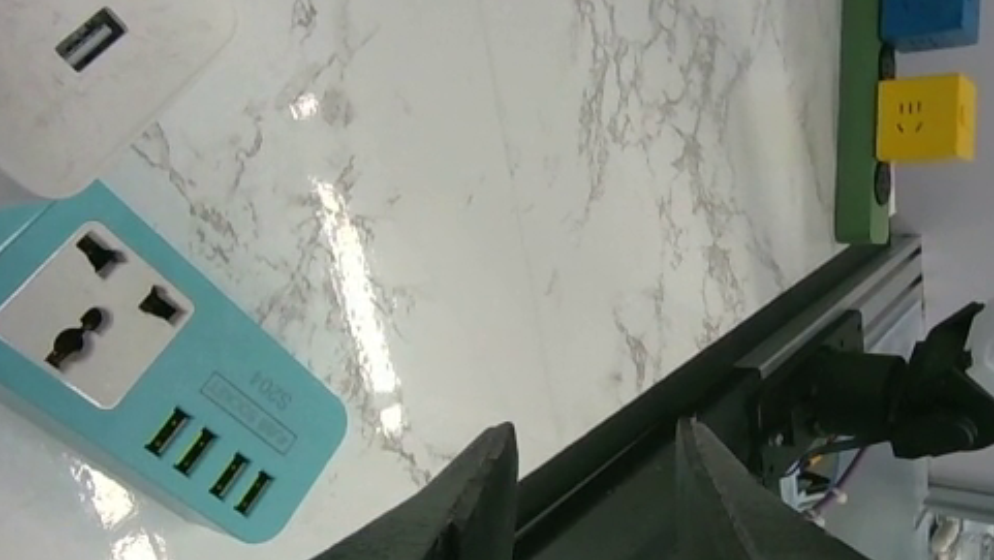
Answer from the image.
1. Looking at the image, does the teal socket located at (x=122, y=358) sit to the right of the end effector? Answer yes or no.
No
2. If the gripper moves 2 centimetres in the direction it points, is it still short of the teal socket located at (x=122, y=358), or not? Answer yes or no.
Yes
